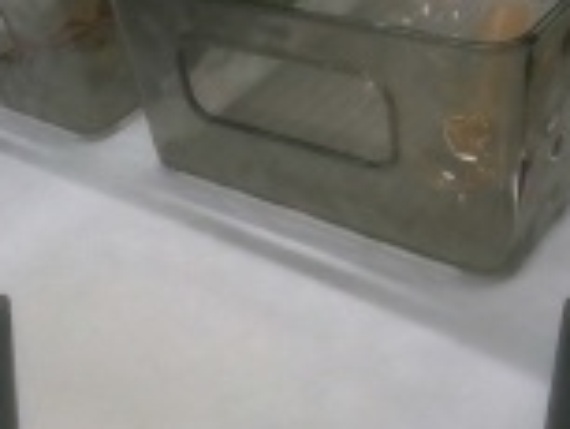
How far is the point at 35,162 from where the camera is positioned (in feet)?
1.13

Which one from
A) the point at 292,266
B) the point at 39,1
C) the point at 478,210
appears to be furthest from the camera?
the point at 39,1

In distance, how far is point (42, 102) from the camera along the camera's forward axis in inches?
14.08

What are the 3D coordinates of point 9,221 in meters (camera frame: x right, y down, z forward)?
(-0.109, 0.003, 0.312)

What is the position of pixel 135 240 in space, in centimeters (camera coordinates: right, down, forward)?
(-5.4, 1.0, 29.0)

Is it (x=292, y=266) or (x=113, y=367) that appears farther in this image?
(x=292, y=266)

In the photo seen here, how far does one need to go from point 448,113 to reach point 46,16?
0.569 feet

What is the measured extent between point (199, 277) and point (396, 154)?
7.7 cm

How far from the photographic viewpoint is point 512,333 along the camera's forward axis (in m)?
0.23

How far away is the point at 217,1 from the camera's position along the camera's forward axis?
24.9cm

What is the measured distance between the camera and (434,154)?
228mm

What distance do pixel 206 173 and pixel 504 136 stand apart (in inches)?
4.90

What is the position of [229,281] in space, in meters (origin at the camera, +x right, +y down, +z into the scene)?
(-0.019, 0.022, 0.265)

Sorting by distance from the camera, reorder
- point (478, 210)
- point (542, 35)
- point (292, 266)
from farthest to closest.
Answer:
point (292, 266) > point (478, 210) > point (542, 35)

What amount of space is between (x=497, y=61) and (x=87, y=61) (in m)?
0.19

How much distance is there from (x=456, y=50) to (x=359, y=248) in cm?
8.3

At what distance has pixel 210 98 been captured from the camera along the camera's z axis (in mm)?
281

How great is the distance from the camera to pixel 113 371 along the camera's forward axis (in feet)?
0.79

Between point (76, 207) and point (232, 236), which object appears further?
point (76, 207)

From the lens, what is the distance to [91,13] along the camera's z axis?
0.32 meters

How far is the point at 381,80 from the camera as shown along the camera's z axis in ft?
0.74

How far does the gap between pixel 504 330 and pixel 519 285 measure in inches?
0.72

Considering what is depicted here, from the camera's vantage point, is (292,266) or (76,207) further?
(76,207)
